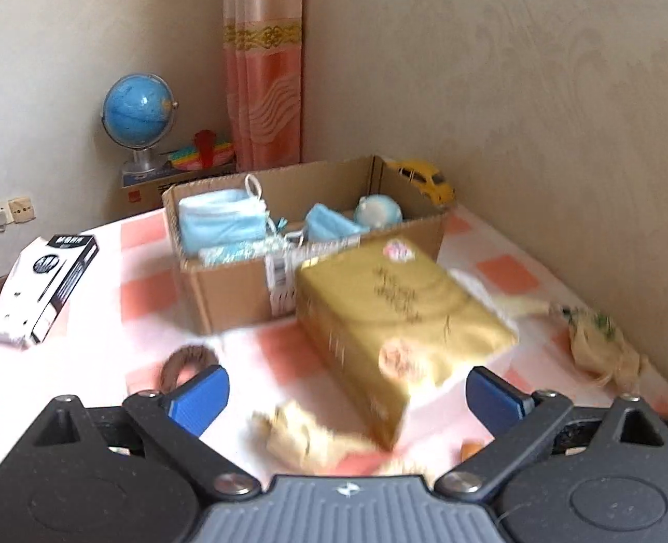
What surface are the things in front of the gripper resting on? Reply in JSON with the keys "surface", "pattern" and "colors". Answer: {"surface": "cloth-covered surface", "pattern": "checked", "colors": ["pink", "white"]}
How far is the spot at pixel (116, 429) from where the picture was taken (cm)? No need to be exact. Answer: approx. 8 cm
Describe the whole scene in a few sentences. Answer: A gripper with blue pads reaches toward a surface covered in a pink-and-white checked cloth, where a shiny gold package sits in front of an open cardboard box holding blue face masks. A white and black box, a dark brown ring-shaped band and some cream-coloured items lie around them, and a yellow toy car is behind the cardboard box. In the back corner are a blue globe and a pinkish-red curtain.
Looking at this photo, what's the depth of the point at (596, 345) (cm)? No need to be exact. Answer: approx. 26 cm
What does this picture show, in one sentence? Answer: A robot-style gripper faces a checked cloth holding a gold package, an open cardboard box of face masks and various small items, with a globe in the background.
